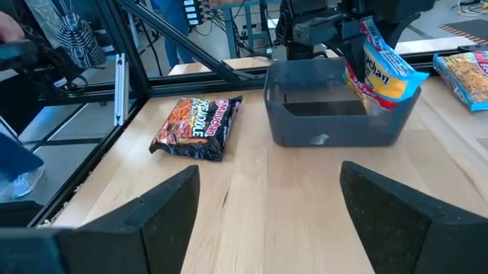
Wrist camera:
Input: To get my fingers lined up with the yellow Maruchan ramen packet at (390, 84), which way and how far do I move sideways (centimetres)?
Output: Right: 16.3 cm
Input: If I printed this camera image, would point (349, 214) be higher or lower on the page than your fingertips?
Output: Lower
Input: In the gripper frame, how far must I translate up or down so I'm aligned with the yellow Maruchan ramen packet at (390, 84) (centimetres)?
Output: Up: 1.2 cm
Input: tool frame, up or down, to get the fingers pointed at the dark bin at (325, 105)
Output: Down
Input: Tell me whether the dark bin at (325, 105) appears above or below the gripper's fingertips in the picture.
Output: Above
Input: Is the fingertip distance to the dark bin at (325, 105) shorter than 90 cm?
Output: Yes
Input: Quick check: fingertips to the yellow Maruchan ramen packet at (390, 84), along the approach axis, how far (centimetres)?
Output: ~19.5 cm
